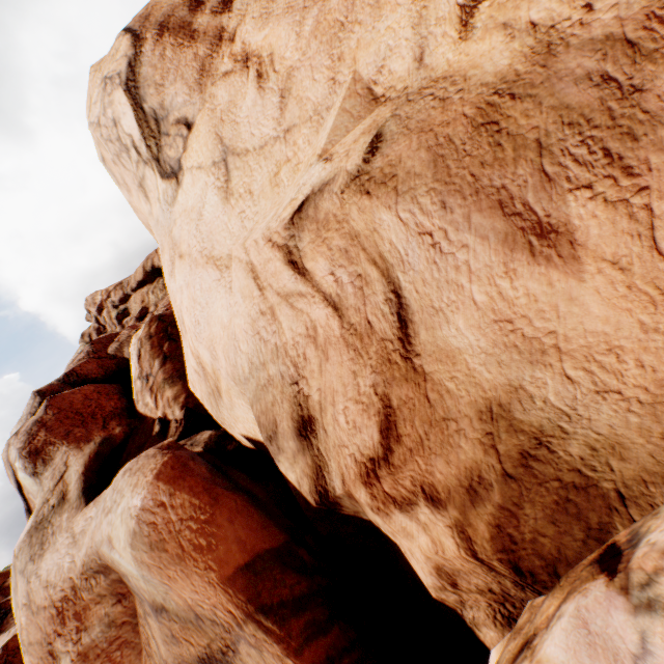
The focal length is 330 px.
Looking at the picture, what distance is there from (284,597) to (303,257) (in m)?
3.69

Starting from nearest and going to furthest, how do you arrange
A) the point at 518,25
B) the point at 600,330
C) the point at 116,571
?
the point at 600,330, the point at 518,25, the point at 116,571

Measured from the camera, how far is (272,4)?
220 inches

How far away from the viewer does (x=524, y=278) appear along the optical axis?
8.03 feet

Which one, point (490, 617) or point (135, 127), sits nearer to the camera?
point (490, 617)

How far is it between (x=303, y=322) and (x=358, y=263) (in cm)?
93

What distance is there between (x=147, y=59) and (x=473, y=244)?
8.23 metres

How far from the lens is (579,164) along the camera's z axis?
92.4 inches

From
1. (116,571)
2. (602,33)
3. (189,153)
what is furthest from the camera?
(189,153)

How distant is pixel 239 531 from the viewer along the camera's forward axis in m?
3.79

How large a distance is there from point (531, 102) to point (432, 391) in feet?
8.07

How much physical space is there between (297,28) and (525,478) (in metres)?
6.08

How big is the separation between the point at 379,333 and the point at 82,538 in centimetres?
615

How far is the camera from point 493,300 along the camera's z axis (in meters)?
2.58

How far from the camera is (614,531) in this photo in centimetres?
249

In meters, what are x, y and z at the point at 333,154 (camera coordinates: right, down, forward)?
(0.02, -1.97, 3.68)

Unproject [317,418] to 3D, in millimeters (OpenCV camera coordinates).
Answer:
(-152, 940, 3602)

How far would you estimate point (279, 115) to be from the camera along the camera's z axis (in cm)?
476

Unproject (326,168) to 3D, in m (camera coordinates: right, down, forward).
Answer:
(-0.06, -1.77, 3.59)

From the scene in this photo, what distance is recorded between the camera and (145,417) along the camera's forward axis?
892 centimetres

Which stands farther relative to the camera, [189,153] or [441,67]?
[189,153]

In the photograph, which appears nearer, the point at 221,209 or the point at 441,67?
the point at 441,67

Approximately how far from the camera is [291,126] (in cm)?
462
